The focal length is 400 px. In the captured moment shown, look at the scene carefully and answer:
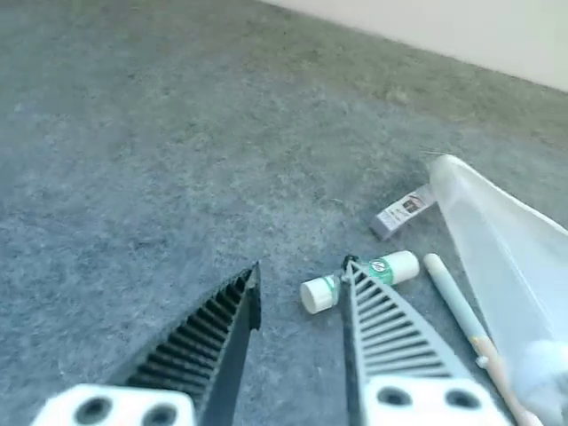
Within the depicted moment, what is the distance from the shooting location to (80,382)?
212mm

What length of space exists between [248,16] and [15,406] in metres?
0.357

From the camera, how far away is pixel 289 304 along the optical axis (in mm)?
253

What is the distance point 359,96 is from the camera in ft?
1.172

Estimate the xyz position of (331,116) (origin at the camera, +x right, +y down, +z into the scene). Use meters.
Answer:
(0.040, -0.082, 0.338)

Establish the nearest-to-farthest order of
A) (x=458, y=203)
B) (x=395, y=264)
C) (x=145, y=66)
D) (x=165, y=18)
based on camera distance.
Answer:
(x=458, y=203) → (x=395, y=264) → (x=145, y=66) → (x=165, y=18)

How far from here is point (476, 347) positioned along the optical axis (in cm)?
26.2

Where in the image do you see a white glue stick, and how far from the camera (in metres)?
[383,270], 0.258 metres

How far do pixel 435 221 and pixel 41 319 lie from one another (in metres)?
0.268

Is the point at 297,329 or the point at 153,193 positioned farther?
the point at 153,193

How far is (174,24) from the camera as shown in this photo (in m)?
0.363

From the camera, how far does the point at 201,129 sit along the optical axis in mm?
307

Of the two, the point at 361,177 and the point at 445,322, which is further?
the point at 361,177

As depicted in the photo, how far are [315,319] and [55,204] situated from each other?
181 mm

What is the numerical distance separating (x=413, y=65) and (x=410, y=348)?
14.34 inches

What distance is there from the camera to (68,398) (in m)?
0.074

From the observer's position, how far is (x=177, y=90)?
323 mm

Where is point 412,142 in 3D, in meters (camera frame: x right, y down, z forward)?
(0.109, -0.061, 0.341)
